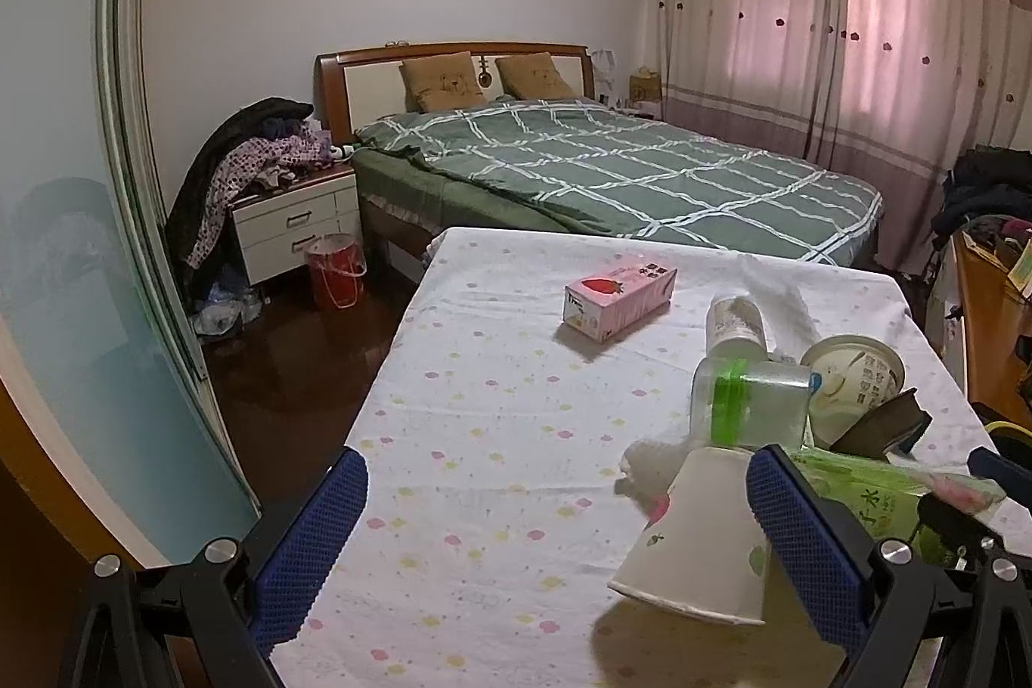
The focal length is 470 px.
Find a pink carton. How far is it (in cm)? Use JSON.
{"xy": [602, 302], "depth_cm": 40.8}
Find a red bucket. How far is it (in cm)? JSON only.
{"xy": [333, 258], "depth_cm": 173.2}
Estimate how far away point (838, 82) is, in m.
2.335
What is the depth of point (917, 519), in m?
0.163
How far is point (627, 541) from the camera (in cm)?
25.8
